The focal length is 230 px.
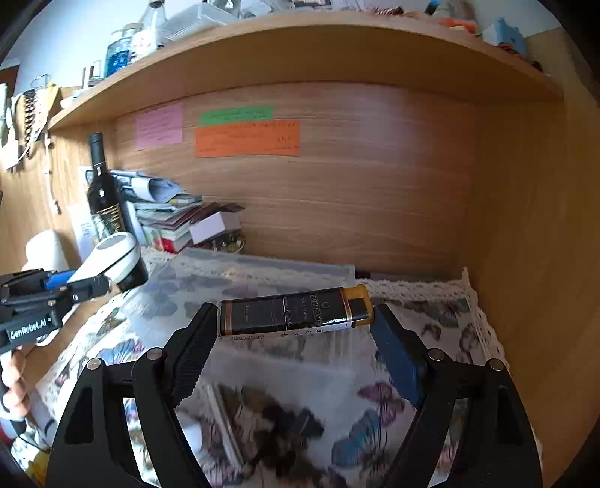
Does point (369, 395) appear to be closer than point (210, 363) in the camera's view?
Yes

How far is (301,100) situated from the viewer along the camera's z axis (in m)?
0.317

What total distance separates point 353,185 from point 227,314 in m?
0.326

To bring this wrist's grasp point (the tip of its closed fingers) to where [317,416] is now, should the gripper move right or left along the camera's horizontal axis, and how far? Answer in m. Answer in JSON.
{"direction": "right", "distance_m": 0.020}

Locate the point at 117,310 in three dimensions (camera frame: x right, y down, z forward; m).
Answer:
(-0.293, 0.101, 0.288)

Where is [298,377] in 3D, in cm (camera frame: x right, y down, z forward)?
(0.3, 13.9, 22.4)

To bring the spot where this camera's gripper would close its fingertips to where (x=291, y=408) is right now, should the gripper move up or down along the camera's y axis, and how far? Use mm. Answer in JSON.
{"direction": "down", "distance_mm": 122}

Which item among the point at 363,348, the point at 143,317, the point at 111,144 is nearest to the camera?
the point at 363,348

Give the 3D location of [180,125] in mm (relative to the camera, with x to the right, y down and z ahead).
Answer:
(-226, -242, 369)

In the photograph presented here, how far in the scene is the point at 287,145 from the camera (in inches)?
14.16

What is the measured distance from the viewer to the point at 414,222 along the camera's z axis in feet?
1.220

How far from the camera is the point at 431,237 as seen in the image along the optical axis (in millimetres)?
375

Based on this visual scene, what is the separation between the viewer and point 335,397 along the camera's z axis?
20.1cm

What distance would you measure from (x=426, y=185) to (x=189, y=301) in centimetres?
43.1

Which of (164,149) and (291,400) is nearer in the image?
(291,400)

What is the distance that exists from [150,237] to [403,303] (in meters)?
0.445

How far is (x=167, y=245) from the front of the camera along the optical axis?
1.209 feet

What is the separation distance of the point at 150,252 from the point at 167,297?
10.1 centimetres

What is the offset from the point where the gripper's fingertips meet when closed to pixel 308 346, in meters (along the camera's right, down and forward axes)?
(0.014, 0.082, 0.134)

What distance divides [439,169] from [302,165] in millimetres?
236

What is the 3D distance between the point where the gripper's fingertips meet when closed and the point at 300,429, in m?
0.139

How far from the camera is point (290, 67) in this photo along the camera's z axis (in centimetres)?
22.3

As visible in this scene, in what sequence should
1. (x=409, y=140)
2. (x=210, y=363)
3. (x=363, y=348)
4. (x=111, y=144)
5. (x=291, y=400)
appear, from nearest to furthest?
1. (x=291, y=400)
2. (x=210, y=363)
3. (x=363, y=348)
4. (x=409, y=140)
5. (x=111, y=144)

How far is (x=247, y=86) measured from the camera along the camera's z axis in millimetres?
317

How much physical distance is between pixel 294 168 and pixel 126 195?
11.94 inches

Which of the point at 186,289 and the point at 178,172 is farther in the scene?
the point at 178,172

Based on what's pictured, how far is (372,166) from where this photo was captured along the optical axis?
0.347 meters
